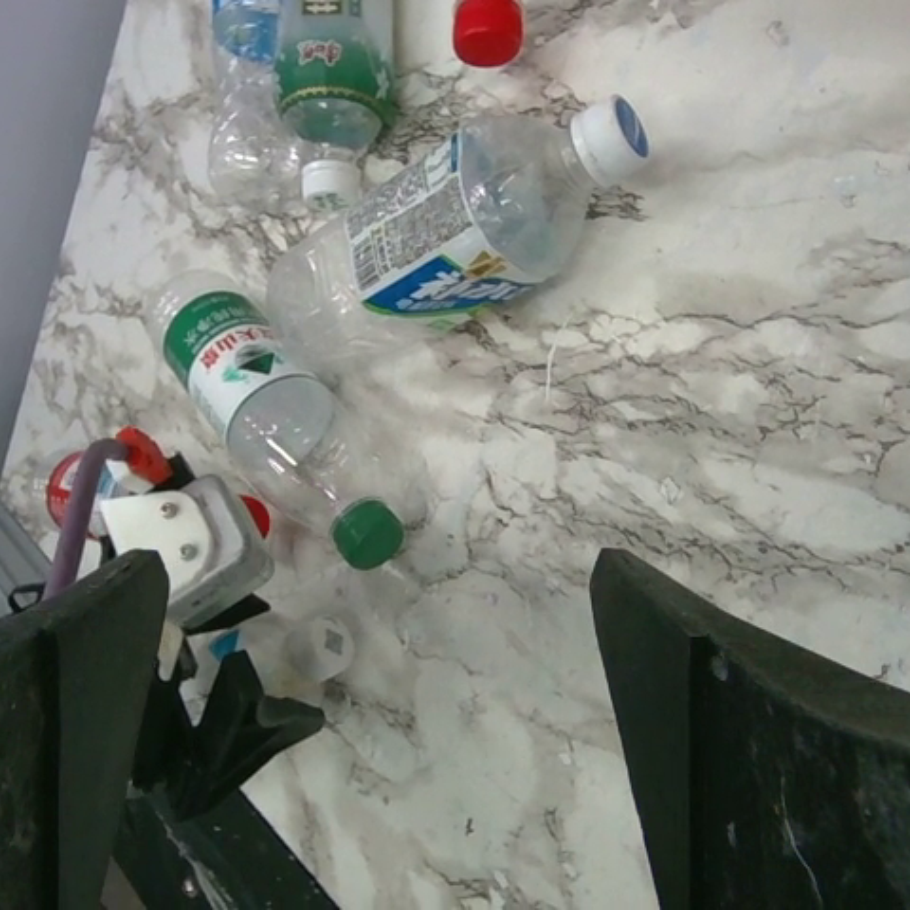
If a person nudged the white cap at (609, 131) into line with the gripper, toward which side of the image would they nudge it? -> Left
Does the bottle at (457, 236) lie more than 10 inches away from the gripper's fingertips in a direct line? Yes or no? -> No
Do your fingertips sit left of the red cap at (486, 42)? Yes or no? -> Yes
